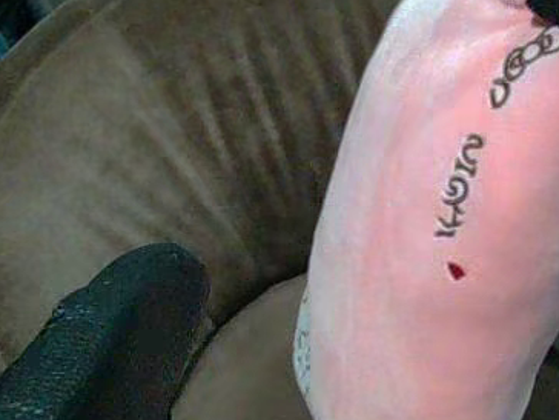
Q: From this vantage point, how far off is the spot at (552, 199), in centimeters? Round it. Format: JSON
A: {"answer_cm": 31}
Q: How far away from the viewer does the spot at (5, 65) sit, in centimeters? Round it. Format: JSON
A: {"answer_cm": 63}
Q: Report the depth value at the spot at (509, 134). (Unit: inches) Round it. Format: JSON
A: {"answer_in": 12}
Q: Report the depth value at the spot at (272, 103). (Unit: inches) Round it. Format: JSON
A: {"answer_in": 26}
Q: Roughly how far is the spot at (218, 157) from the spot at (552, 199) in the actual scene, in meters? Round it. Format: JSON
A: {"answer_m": 0.41}
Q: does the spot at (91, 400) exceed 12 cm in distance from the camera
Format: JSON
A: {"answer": false}
